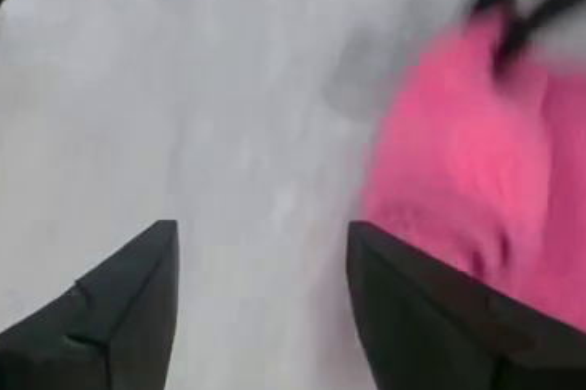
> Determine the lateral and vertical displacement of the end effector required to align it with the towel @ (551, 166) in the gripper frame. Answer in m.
Go 0.119 m to the right and 0.020 m down.
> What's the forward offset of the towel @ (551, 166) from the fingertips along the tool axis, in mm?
90 mm from the fingertips.
